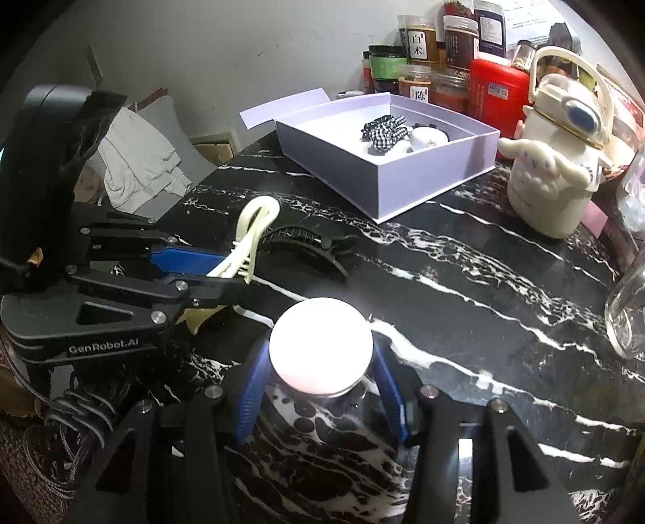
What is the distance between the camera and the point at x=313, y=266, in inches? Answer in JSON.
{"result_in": 7.9}
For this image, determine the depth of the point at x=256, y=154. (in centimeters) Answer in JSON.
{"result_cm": 36.8}
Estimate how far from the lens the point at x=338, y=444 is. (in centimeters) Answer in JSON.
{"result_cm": 11.9}
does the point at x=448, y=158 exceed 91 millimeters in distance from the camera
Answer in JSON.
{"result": true}
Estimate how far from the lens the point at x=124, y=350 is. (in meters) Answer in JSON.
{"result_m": 0.078}
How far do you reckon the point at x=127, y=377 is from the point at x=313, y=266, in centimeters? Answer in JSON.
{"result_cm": 19.8}
